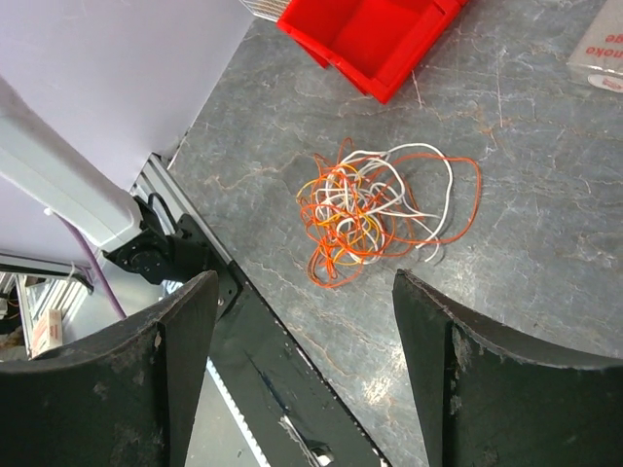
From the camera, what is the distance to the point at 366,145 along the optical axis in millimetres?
441

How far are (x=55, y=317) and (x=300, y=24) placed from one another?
78.2 centimetres

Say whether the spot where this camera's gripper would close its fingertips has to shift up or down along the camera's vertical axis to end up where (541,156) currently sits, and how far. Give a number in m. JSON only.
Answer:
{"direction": "up", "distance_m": 0.085}

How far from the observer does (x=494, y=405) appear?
0.071m

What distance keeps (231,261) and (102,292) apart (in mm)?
373

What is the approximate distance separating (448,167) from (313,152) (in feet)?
0.588

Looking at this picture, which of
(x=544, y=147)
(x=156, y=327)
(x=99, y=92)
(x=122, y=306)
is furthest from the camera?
(x=122, y=306)

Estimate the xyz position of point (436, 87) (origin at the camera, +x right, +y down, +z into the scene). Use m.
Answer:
(0.135, -0.157, 0.403)

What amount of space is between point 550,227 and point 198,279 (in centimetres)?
29.4

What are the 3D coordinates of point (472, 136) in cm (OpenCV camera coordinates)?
(15.8, -9.4, 36.7)

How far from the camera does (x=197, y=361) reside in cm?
12.2

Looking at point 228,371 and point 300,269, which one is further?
point 228,371

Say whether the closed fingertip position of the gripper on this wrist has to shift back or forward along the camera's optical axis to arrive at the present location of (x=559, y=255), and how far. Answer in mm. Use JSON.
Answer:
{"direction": "forward", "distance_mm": 151}

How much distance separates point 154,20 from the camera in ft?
2.048

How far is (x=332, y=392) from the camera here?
1.294 feet

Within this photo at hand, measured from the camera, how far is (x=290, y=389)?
424 mm

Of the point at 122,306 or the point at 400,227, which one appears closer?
the point at 400,227

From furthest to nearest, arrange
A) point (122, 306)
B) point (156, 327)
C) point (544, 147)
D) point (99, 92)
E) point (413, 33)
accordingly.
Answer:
point (122, 306), point (99, 92), point (413, 33), point (544, 147), point (156, 327)

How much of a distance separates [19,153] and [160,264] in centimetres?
19.2

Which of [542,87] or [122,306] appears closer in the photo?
[542,87]

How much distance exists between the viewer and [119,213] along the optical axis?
0.410m

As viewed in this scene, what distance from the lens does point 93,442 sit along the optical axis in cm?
6.6

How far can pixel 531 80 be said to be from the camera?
345 mm

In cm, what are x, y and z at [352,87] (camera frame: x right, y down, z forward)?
(5.4, -18.4, 47.5)

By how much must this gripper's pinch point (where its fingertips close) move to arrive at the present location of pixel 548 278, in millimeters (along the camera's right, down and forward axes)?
(193, 18, 152)

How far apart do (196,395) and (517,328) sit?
27.7 cm

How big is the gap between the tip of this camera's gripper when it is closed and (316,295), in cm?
28.9
